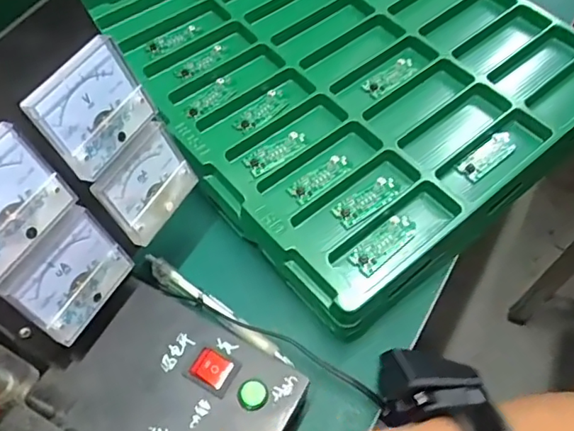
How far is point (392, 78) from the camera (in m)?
0.502
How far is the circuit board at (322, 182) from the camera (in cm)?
44.4
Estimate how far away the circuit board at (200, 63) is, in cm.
51.4
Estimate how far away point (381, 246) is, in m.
0.407
